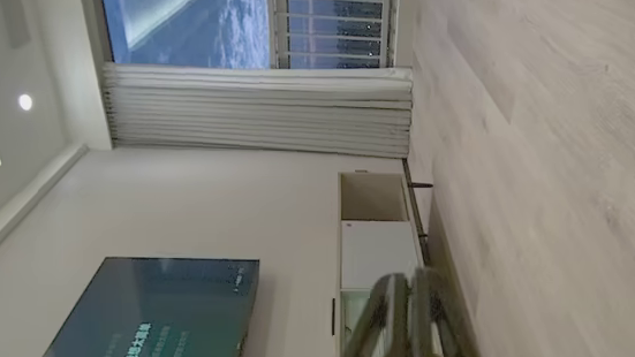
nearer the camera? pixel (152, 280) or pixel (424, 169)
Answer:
pixel (152, 280)
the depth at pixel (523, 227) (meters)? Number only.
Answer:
1.48
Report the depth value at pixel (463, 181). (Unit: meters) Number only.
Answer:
2.22
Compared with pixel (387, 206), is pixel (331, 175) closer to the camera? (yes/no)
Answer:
no
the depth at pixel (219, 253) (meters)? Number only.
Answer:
3.06
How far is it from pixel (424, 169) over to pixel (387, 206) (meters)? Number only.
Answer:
0.54
